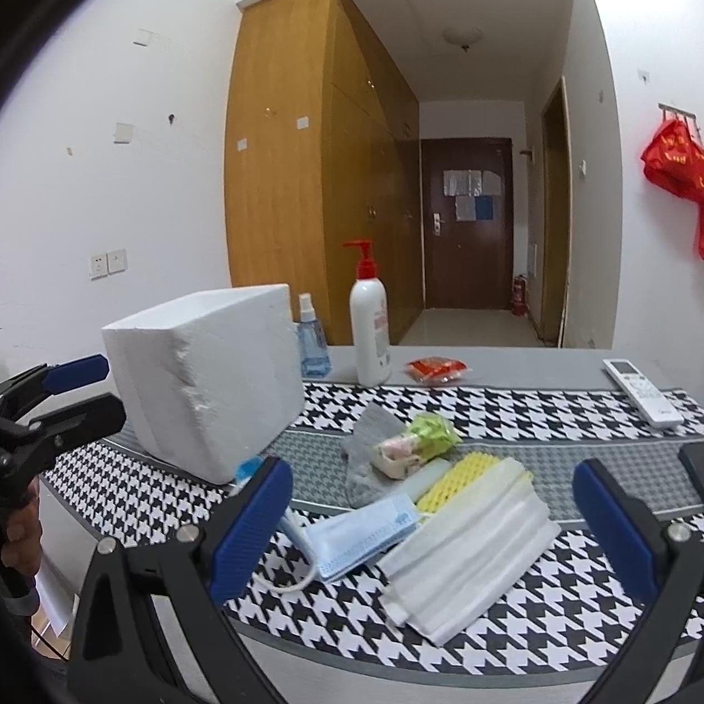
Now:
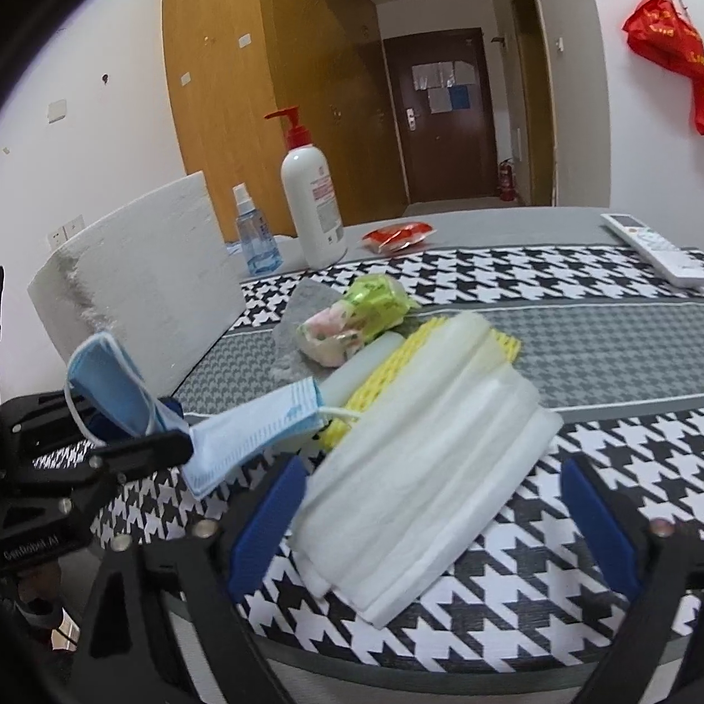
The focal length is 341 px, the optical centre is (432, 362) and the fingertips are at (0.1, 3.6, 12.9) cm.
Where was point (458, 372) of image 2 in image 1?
[503, 497]
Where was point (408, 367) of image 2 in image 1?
[467, 490]
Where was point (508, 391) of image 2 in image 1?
[531, 509]
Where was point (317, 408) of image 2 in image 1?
[418, 516]
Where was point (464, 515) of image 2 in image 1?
[498, 580]
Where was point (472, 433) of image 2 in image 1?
[507, 533]
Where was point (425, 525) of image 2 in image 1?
[474, 584]
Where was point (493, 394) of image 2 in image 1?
[522, 510]
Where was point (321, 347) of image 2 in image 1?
[392, 465]
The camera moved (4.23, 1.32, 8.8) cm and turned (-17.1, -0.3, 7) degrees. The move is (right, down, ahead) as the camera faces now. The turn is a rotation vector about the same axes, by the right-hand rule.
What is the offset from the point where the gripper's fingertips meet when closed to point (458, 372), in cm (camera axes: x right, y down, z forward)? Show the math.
Same point in image 1: (503, 497)
Lens distortion: too large to triangulate
Depth by eye: about 13.2 cm
Right of the camera = (x - centre x) * depth / focal length = (458 - 432) * 13.2 / 341 = 1.0 cm
Down from the camera = (y - centre y) * depth / focal length = (372 - 362) * 13.2 / 341 = 0.4 cm
Offset = (right, down, depth) - fingertips = (1.0, 0.4, 13.2) - (0.1, 3.6, 12.9) = (0.9, -3.2, 0.3) cm
If I closed now, would that point be between the fingertips? no
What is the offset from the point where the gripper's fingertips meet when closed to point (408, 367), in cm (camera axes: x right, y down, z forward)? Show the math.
Same point in image 1: (467, 490)
Lens distortion: too large to triangulate
Depth by eye: about 13.4 cm
Right of the camera = (x - centre x) * depth / focal length = (408 - 432) * 13.4 / 341 = -0.9 cm
Down from the camera = (y - centre y) * depth / focal length = (367 - 362) * 13.4 / 341 = 0.2 cm
Offset = (right, down, depth) - fingertips = (-0.9, 0.2, 13.4) - (0.1, 3.6, 12.9) = (-1.0, -3.4, 0.5) cm
If I closed now, would that point be between the fingertips? no
